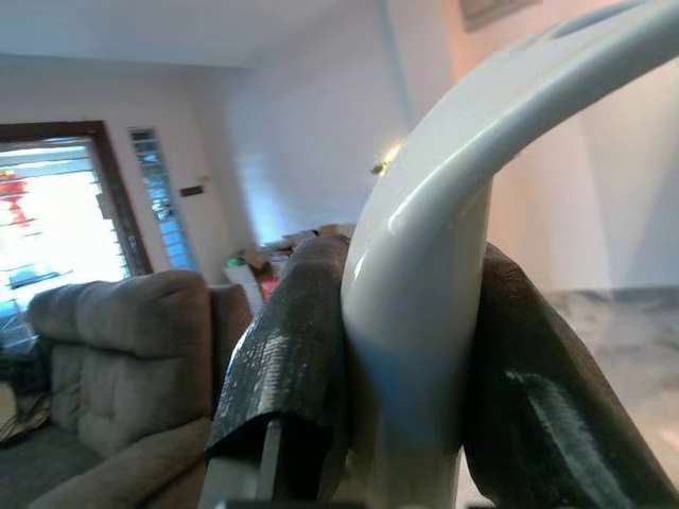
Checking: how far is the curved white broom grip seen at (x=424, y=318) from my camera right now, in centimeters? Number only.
5.8

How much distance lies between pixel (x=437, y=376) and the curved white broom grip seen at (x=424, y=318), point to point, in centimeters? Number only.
1.0

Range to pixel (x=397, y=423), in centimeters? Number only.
6.4

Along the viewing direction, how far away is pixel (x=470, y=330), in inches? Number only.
2.4

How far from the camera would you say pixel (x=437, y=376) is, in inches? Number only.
2.4

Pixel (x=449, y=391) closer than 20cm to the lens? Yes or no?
yes

